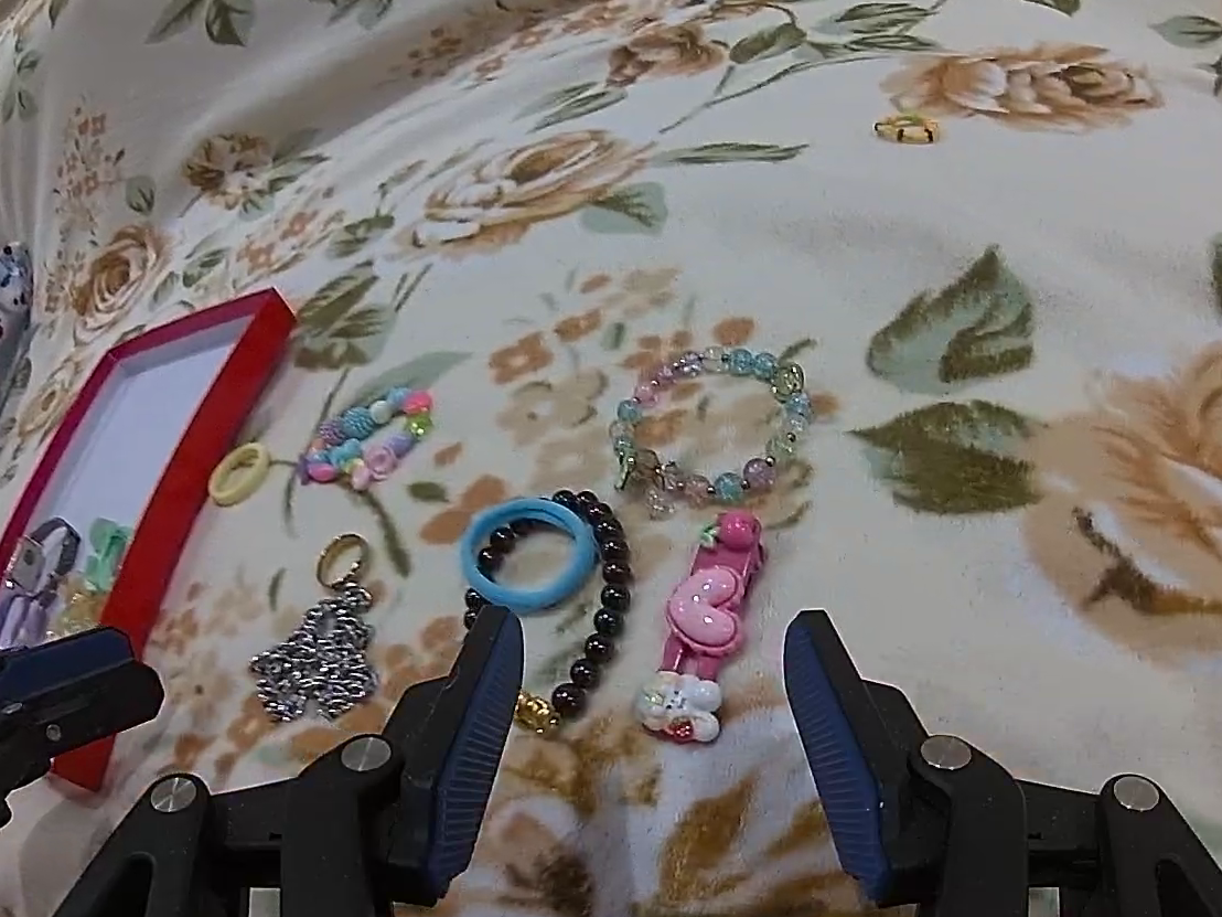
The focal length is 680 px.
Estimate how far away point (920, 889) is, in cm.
6.1
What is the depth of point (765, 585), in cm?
16.3
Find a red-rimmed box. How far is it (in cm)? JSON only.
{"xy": [164, 405], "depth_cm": 35.9}
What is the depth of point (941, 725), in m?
0.12
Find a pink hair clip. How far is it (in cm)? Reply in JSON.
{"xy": [678, 704], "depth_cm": 14.1}
